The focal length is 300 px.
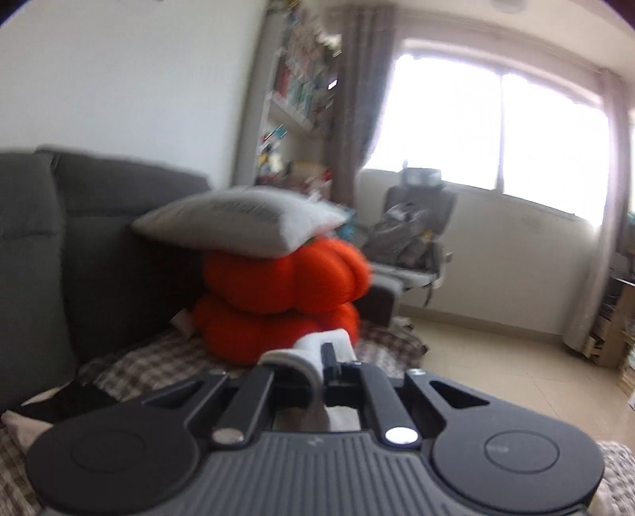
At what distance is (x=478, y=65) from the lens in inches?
66.96

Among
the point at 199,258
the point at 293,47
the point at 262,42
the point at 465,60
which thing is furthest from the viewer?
the point at 465,60

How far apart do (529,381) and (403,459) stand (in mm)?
1732

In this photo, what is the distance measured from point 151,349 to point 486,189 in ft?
7.59

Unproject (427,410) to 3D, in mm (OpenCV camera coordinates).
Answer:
(32, 37, 73)

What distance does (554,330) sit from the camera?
1.86 meters

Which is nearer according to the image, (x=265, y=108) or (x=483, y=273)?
(x=265, y=108)

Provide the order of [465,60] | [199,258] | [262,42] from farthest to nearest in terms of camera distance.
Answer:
[465,60]
[262,42]
[199,258]

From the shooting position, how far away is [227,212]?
0.53m

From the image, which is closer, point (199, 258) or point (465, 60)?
point (199, 258)

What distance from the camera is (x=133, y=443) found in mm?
51

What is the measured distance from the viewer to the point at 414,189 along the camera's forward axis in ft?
5.70

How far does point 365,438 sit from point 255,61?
162.0 cm

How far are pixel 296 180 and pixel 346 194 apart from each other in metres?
0.87

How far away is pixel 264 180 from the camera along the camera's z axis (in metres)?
1.32

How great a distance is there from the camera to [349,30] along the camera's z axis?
1721 mm

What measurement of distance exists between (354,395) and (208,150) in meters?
1.26

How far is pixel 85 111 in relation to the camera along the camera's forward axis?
522mm

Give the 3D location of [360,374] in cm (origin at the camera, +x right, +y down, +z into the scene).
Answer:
(1.6, 3.3, 9.9)

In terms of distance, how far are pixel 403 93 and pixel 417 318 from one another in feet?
5.87

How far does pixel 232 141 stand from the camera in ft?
4.08

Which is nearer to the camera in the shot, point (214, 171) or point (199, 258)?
point (199, 258)

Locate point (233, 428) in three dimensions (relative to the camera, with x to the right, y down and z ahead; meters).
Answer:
(-0.019, 0.035, 0.063)
